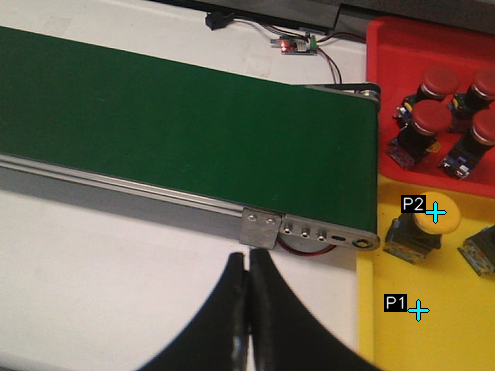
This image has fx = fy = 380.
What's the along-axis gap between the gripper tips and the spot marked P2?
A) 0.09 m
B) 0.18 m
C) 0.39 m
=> B
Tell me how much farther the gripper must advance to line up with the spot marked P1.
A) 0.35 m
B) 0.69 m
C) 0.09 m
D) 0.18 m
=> D
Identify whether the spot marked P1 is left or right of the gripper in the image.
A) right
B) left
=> A
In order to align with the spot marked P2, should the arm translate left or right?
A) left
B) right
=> B
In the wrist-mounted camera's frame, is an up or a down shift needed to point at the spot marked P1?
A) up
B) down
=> B
